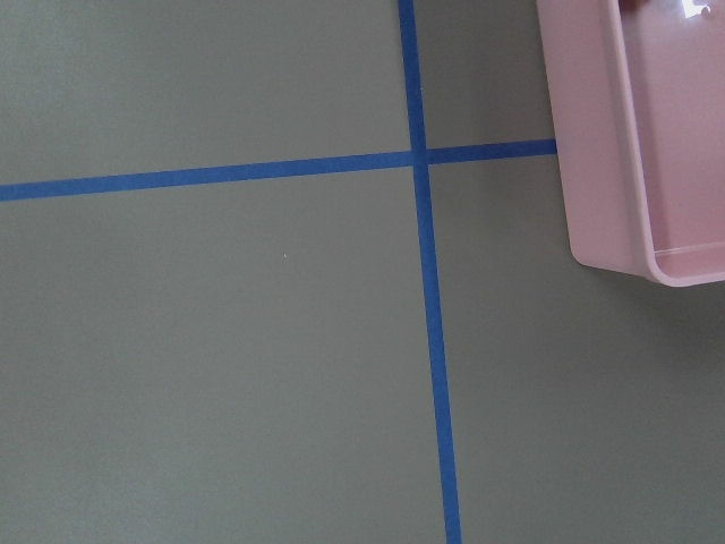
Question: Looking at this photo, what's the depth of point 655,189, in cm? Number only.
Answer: 34.2

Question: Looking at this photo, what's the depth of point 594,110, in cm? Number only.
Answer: 27.2

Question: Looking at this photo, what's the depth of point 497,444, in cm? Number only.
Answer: 34.3

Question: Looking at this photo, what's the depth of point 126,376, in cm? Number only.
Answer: 33.4

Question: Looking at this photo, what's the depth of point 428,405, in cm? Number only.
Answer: 34.1

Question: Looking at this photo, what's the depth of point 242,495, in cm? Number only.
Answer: 33.8

